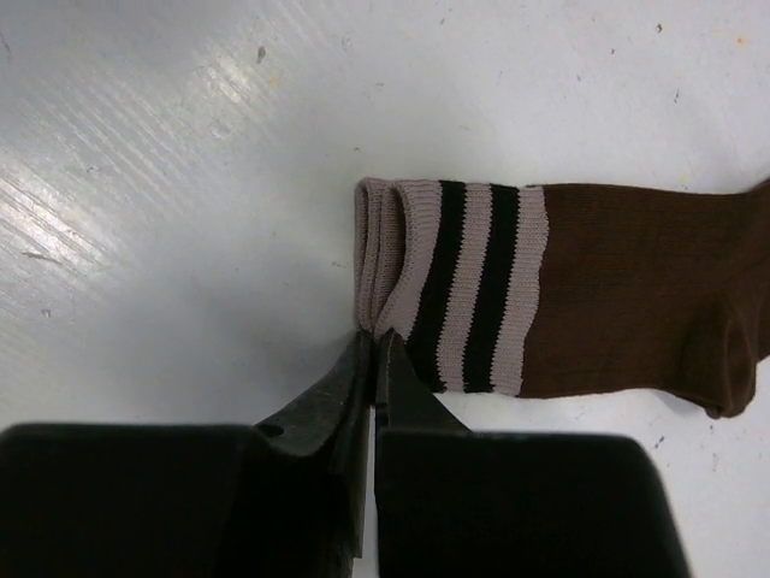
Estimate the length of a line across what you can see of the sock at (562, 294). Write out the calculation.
True span ≈ 7.9 cm
Edge pixels: (562, 395), (563, 185)
Span in the image = √((563 − 562)² + (395 − 185)²) = 210 px
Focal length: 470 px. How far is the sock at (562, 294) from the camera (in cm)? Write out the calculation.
Depth = focal length × true span ÷ span in the image = 470 × 7.9 ÷ 210 = 17.7 cm
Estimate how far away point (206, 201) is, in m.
0.129
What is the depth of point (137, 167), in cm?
12.1
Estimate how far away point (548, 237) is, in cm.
16.4
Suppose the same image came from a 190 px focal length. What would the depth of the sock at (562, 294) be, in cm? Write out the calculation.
Depth = focal length × true span ÷ span in the image = 190 × 7.9 ÷ 210 = 7.1 cm
